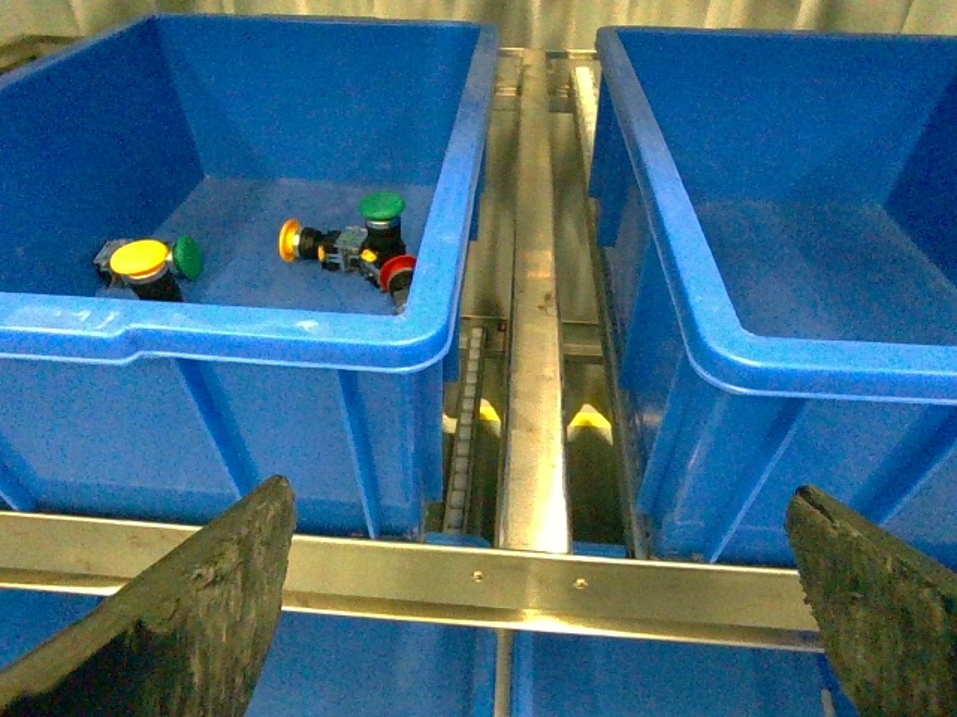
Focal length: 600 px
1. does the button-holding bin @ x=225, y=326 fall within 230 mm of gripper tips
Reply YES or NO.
YES
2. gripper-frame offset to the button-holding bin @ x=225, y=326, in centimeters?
left by 10.1 cm; down by 2.8 cm; forward by 12.1 cm
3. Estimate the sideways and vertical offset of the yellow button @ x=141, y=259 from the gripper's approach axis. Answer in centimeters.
left by 26.1 cm; down by 8.4 cm
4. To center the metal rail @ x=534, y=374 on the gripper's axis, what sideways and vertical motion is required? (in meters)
right by 0.031 m; down by 0.130 m
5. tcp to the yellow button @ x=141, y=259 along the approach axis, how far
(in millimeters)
approximately 353 mm
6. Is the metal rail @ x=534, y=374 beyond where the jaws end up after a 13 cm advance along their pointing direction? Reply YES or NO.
YES
